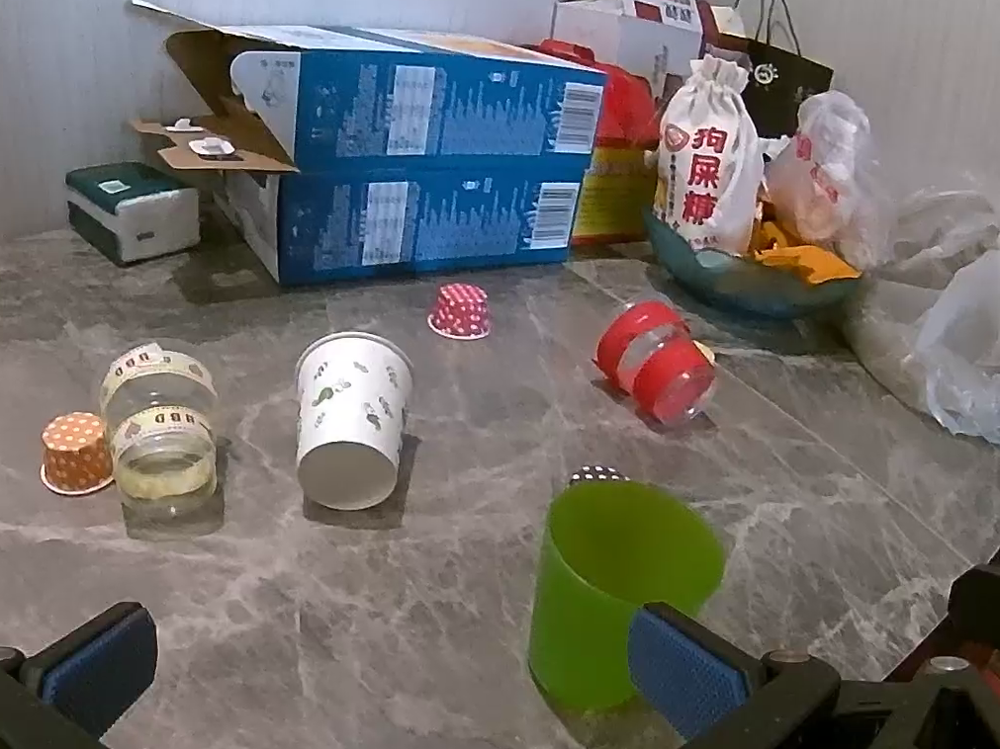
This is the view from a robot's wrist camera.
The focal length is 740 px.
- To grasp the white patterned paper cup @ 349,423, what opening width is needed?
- Just about 5.6 centimetres.
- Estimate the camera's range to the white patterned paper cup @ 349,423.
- About 36.3 centimetres from the camera.
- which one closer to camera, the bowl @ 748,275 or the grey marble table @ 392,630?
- The grey marble table is the nearer one.
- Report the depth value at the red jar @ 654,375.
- 46.3 centimetres, roughly.
